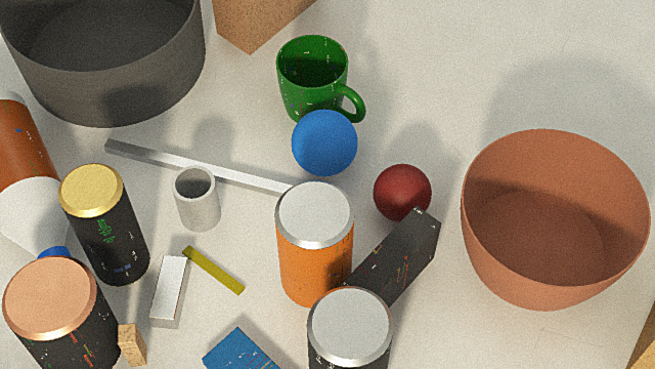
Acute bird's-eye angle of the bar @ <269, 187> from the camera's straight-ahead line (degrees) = 73
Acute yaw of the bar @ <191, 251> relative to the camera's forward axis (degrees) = 52
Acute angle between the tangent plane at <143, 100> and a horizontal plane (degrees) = 88
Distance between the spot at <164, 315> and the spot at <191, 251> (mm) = 79
